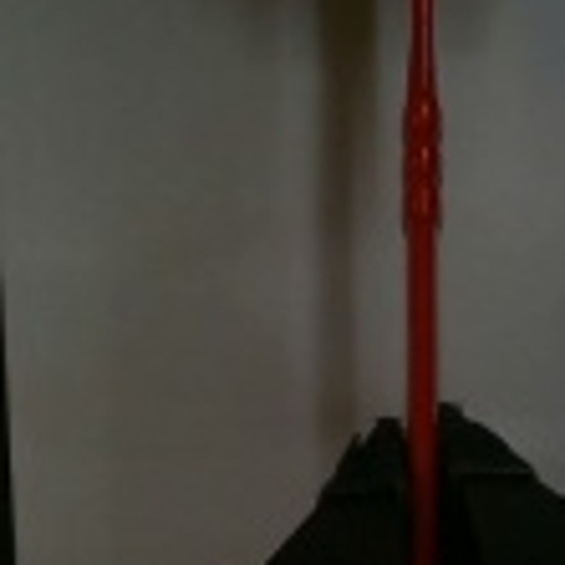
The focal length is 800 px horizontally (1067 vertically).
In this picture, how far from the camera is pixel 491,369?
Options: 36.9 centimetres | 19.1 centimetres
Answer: 19.1 centimetres
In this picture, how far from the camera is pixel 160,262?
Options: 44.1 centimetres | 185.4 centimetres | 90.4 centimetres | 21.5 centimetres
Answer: 21.5 centimetres
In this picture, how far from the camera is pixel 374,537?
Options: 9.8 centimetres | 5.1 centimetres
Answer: 9.8 centimetres
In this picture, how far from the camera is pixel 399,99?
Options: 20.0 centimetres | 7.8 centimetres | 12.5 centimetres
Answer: 20.0 centimetres
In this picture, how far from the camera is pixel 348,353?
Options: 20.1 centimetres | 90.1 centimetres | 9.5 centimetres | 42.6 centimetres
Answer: 20.1 centimetres
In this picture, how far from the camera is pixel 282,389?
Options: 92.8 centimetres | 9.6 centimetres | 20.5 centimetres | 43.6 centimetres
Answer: 20.5 centimetres
